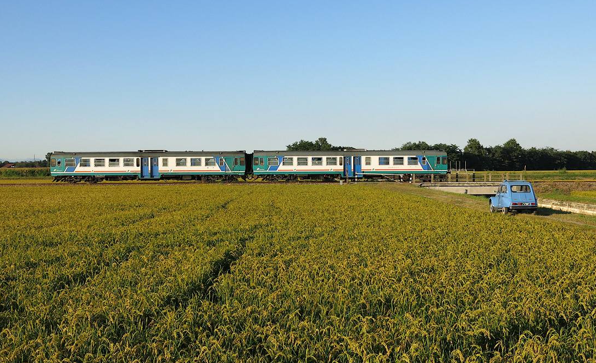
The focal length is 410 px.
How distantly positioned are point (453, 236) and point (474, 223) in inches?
118

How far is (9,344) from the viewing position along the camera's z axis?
4.38 meters

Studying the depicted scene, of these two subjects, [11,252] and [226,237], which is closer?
[11,252]

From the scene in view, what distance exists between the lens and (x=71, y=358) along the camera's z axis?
4046 millimetres

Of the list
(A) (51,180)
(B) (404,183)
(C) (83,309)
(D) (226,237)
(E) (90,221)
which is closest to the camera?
(C) (83,309)

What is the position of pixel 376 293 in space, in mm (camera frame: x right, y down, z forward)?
(1142, 1633, 5986)

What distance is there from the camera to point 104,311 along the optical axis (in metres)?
5.24

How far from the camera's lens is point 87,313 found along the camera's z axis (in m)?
5.06

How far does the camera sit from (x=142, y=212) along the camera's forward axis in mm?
17434

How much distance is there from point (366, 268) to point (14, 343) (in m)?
5.24

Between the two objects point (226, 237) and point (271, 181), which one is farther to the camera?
point (271, 181)

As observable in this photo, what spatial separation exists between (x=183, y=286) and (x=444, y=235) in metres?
7.52

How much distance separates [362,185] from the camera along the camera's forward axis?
40.9 metres

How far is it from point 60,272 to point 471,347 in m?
6.71

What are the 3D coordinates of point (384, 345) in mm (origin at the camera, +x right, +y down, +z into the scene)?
(876, 1666, 4189)

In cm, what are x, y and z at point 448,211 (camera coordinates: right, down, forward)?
(631, 126, 1724)

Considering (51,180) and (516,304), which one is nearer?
(516,304)

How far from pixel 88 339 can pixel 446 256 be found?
6579 millimetres

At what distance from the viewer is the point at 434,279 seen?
664 centimetres

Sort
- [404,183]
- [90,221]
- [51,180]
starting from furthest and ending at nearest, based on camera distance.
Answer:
[51,180] → [404,183] → [90,221]

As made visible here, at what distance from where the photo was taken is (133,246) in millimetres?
9971

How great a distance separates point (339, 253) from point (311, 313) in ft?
11.3

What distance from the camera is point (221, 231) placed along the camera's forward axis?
12.2m
